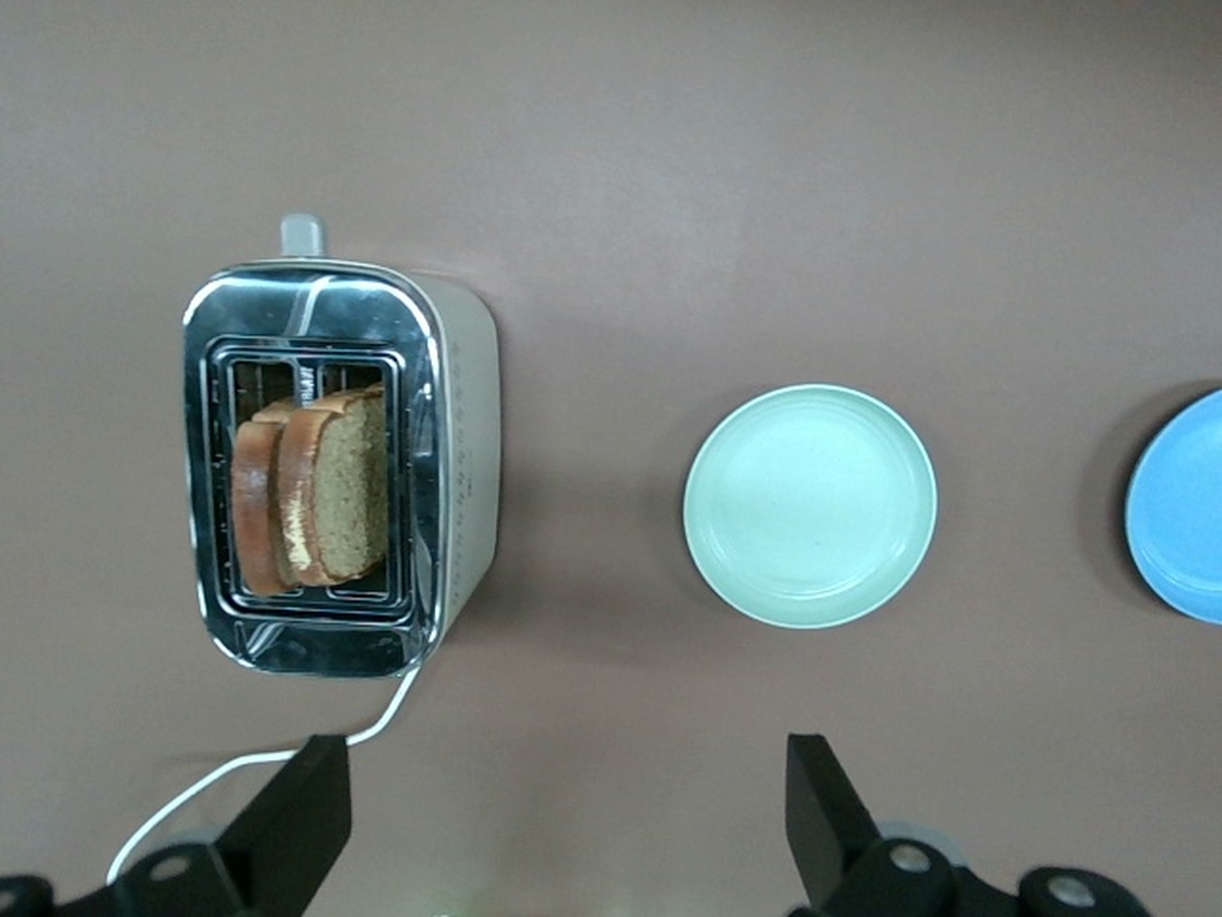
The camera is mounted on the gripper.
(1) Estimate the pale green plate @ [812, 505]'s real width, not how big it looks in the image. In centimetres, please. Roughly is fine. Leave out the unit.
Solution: 20
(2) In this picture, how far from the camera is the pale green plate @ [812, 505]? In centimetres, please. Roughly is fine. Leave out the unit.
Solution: 60
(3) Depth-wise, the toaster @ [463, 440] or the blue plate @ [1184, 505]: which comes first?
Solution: toaster
